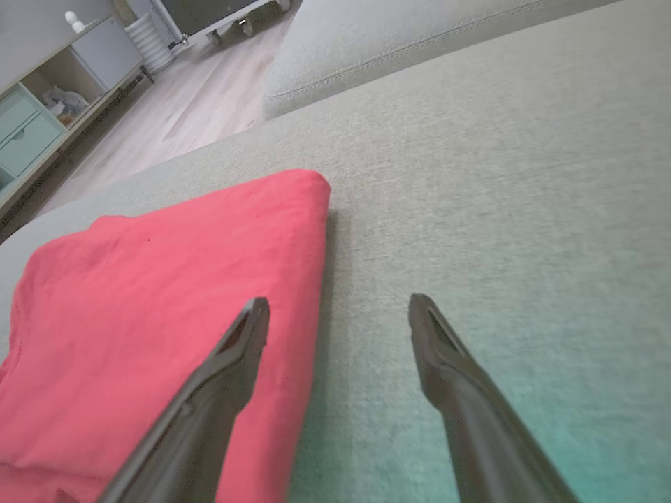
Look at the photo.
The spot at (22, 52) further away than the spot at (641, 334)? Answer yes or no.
Yes.

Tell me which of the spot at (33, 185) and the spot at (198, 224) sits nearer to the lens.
spot at (198, 224)

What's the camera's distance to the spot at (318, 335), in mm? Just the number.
152

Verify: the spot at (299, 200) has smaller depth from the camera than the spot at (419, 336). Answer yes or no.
No.

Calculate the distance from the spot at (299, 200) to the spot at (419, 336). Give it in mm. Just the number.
100

